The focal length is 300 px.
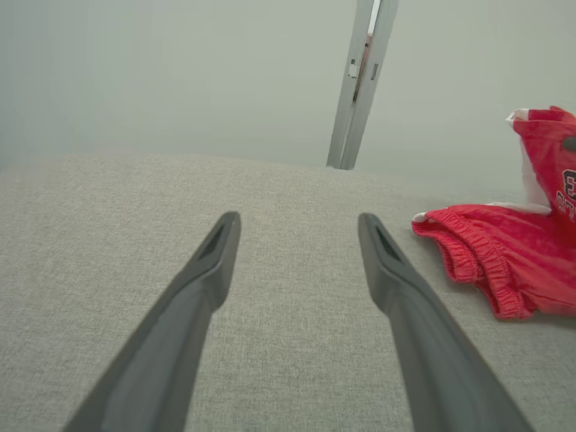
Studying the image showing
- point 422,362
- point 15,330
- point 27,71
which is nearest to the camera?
point 422,362

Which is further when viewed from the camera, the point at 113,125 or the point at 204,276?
the point at 113,125

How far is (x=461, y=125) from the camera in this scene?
719 millimetres

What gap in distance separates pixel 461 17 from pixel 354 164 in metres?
0.391

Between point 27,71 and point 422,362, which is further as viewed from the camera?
point 27,71

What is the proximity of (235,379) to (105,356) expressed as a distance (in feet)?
0.284

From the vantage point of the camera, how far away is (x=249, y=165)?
44.1 centimetres

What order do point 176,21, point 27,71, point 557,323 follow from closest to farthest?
1. point 557,323
2. point 176,21
3. point 27,71

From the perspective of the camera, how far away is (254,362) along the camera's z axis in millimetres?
197

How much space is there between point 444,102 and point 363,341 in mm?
679

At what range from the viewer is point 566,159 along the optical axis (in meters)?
0.257

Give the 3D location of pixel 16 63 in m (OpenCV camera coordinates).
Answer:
(-0.645, -0.361, 0.645)

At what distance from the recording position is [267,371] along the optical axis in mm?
193

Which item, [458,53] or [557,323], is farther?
[458,53]

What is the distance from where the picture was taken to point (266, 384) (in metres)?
0.187

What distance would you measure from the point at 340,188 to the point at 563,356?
27.6 cm

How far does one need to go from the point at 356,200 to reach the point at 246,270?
18.7 cm

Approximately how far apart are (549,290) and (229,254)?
0.276 m

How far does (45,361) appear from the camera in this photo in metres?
0.182

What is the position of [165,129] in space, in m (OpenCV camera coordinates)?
(-0.314, -0.224, 0.735)

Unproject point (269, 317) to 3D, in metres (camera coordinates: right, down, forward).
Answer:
(-0.014, 0.077, 0.223)

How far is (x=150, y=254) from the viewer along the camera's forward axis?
26.1cm

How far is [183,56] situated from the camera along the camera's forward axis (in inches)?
25.14
